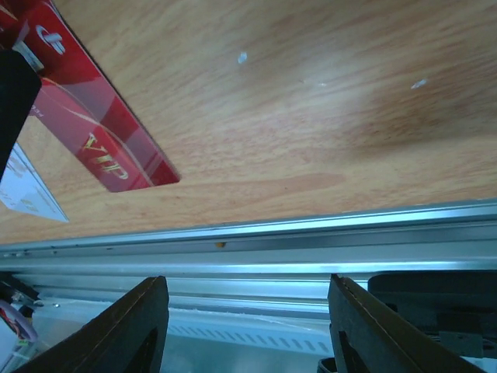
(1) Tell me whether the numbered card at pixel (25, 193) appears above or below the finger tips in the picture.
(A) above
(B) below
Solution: (A)
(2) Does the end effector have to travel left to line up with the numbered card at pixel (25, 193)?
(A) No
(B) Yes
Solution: (B)
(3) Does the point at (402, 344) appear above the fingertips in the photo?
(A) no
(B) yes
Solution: (A)
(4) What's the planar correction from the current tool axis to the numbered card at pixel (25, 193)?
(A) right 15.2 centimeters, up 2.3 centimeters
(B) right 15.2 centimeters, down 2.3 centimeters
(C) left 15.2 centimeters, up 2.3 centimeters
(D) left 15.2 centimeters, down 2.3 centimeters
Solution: (D)
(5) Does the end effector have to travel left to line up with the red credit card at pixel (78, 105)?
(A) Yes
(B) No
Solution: (A)
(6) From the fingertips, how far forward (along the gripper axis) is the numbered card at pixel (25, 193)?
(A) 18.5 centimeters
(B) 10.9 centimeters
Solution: (B)
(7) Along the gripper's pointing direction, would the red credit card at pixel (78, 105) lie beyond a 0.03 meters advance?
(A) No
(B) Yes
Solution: (B)
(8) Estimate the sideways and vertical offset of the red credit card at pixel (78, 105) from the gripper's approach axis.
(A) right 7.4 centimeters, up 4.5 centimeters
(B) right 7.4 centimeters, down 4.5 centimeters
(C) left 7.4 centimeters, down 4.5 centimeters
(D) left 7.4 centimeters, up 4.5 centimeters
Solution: (D)
